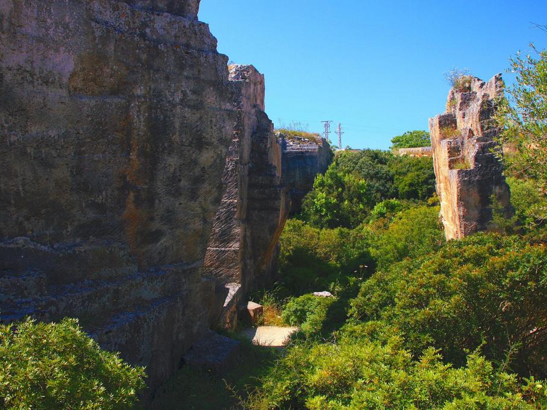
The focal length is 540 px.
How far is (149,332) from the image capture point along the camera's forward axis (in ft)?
13.2

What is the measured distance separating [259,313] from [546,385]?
4.18 m

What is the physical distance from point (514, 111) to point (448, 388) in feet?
11.4

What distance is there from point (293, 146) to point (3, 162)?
50.8ft

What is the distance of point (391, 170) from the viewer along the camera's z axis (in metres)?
20.8

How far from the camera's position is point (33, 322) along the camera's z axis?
3.05 metres

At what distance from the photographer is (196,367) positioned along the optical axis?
4.40 m

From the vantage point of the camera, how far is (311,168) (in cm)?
1854

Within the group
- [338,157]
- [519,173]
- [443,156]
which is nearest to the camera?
[519,173]

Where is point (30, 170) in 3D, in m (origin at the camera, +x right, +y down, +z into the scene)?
(-1.64, -0.23, 3.64)

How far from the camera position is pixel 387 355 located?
4.17 m

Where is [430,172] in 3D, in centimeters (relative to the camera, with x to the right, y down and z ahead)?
(568, -117, 1958)

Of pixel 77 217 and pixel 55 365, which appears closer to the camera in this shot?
pixel 55 365

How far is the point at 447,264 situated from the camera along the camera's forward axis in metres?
5.19

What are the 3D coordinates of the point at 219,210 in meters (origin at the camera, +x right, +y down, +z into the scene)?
(-0.76, 0.08, 7.62)

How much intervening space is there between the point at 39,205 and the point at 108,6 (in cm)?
153

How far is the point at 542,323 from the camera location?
480 centimetres

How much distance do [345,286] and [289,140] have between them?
10.6m

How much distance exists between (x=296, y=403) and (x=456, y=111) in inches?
393

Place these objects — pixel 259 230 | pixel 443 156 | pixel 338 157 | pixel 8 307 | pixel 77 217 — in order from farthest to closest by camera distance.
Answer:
pixel 338 157
pixel 443 156
pixel 259 230
pixel 77 217
pixel 8 307

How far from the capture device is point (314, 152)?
61.2ft

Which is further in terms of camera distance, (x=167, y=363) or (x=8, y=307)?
(x=167, y=363)

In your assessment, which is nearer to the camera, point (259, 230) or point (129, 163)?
point (129, 163)
